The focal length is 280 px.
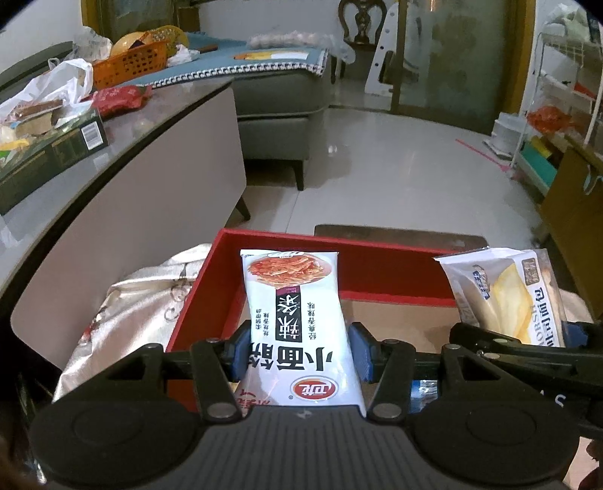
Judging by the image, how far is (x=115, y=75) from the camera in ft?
2.086

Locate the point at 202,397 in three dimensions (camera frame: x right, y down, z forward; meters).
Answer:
(-0.027, 0.036, 0.064)

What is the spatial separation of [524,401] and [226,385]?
8.2 centimetres

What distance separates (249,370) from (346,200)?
776 millimetres

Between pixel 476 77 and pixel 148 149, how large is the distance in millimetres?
1785

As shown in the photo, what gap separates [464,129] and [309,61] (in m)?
1.293

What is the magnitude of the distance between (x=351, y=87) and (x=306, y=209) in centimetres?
169.2

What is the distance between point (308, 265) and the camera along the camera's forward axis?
17.3cm

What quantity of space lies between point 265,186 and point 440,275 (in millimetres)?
740

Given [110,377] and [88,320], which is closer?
[110,377]

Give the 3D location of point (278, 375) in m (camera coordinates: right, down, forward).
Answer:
(-0.012, 0.052, 0.121)

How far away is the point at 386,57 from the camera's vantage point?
153.8 centimetres

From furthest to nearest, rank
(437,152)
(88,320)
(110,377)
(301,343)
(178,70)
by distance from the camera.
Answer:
(437,152)
(178,70)
(88,320)
(301,343)
(110,377)

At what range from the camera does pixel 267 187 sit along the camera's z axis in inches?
34.81

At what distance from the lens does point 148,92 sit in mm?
432

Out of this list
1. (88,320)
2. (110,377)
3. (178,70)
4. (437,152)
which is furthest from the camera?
(437,152)

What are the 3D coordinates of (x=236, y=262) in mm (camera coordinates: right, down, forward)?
(-64, 0, 261)

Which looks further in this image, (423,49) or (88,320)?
(423,49)

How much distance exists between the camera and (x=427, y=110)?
1410mm

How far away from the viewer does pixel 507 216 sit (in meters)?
0.803

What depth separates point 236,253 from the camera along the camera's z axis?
0.253 meters

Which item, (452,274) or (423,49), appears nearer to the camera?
(452,274)

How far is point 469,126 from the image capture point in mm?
1395
